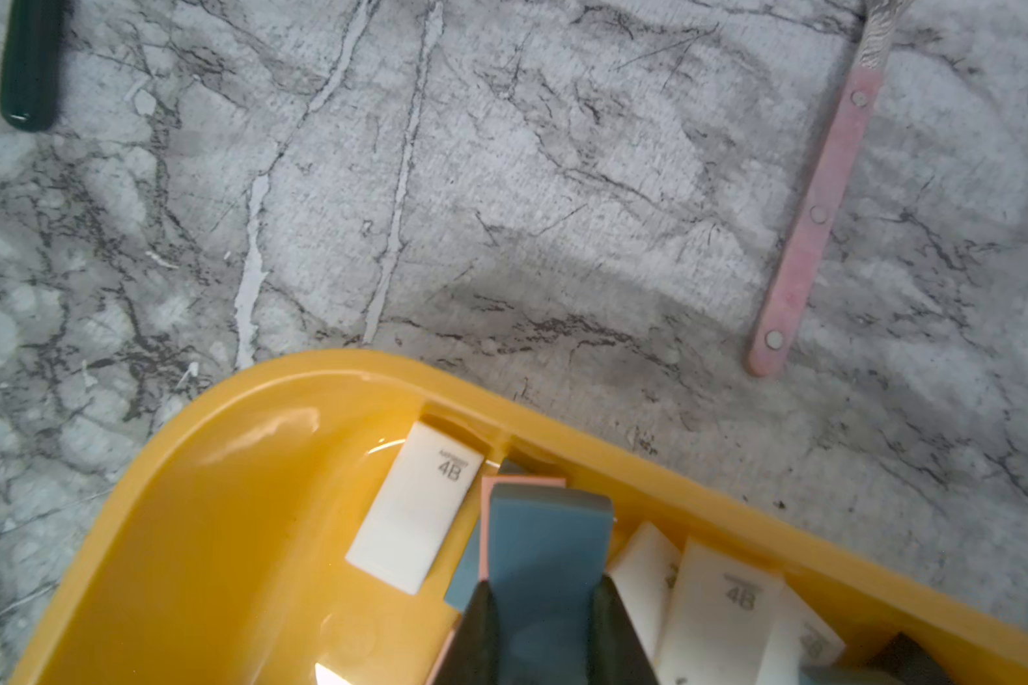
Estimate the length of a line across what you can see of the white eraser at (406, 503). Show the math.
True span ≈ 2.5 cm
Opposite edges: (379, 490), (450, 526)
Apparent span = √((450 - 379)² + (526 - 490)²) = 80 px
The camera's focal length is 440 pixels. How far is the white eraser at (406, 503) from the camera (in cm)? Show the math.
Depth = focal length × true span / apparent span = 440 × 2.5 / 80 = 13.8 cm
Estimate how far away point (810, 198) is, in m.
0.159
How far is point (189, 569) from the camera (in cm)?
11.1
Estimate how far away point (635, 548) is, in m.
0.133
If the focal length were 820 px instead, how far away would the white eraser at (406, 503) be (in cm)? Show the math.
Depth = focal length × true span / apparent span = 820 × 2.5 / 80 = 25.6 cm
